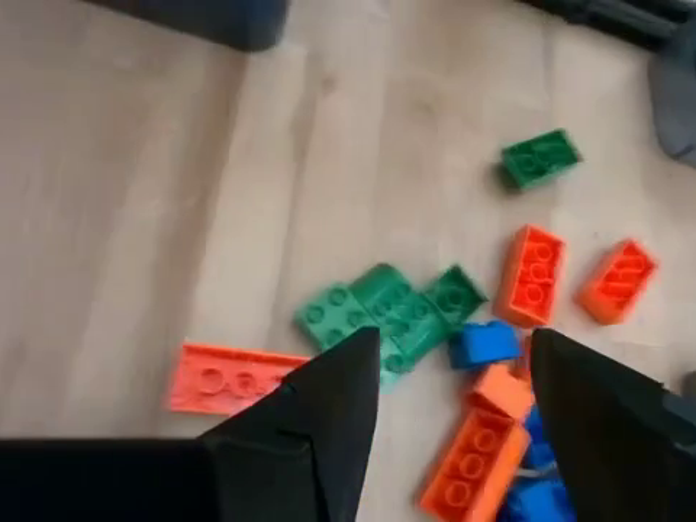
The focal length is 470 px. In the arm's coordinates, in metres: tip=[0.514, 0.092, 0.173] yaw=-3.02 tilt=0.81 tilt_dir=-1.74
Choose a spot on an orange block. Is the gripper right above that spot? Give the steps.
Orange block: at (470, 461)
Spot straight below the gripper: (347, 414)
Offset right in the picture ≈ 0.069 m
Offset up in the picture ≈ -0.024 m
Picture right, in the arm's axes = (cos(yaw), sin(yaw)) = (cos(-3.02), sin(-3.02)) = (-0.993, -0.121)
Picture up, in the arm's axes = (-sin(yaw), cos(yaw)) = (0.121, -0.993)
Move = offset right · picture right + offset up · picture up = 0.069 · (-0.993, -0.121) + (-0.024) · (0.121, -0.993) = (-0.071, 0.015) m
Goal = tip + move = (0.514, 0.092) + (-0.071, 0.015) = (0.443, 0.107) m
Length of the move = √((-0.071)² + 0.015²) = 0.073 m
Lined up (within 0.02 m)? 0.073 ≥ 0.02, so no
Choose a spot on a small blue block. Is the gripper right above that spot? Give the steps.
Small blue block: at (485, 344)
Spot straight below the gripper: (347, 414)
Offset right in the picture ≈ 0.074 m
Offset up in the picture ≈ 0.038 m
Picture right, in the arm's axes = (cos(yaw), sin(yaw)) = (cos(-3.02), sin(-3.02)) = (-0.993, -0.121)
Picture up, in the arm's axes = (-sin(yaw), cos(yaw)) = (0.121, -0.993)
Move = offset right · picture right + offset up · picture up = 0.074 · (-0.993, -0.121) + 0.038 · (0.121, -0.993) = (-0.069, -0.047) m
Goal = tip + move = (0.514, 0.092) + (-0.069, -0.047) = (0.445, 0.045) m
Length of the move = √((-0.069)² + (-0.047)²) = 0.083 m
Lined up (within 0.02 m)? 0.083 ≥ 0.02, so no
